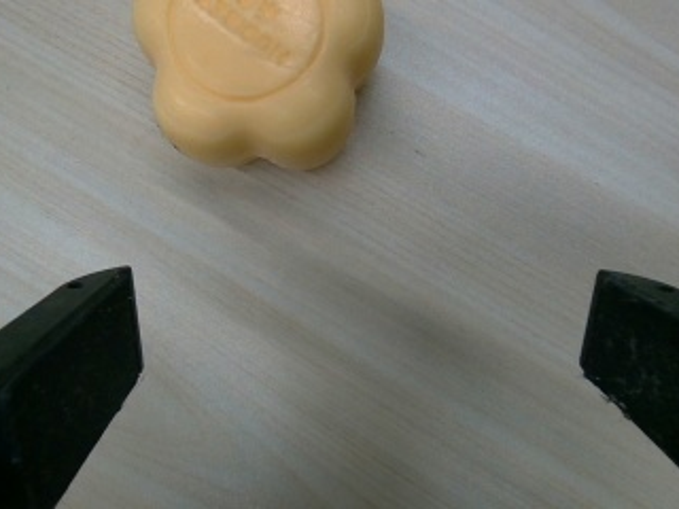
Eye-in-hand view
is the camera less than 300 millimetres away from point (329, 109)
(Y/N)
Y

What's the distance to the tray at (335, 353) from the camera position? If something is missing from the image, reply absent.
absent

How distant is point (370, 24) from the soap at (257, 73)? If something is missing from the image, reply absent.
The vector from the soap at (257, 73) to point (370, 24) has a length of 29 millimetres.

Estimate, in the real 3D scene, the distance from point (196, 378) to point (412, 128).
Taking depth into account, point (196, 378) and point (412, 128) are 101 millimetres apart.

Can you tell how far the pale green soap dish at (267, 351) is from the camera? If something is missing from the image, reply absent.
absent

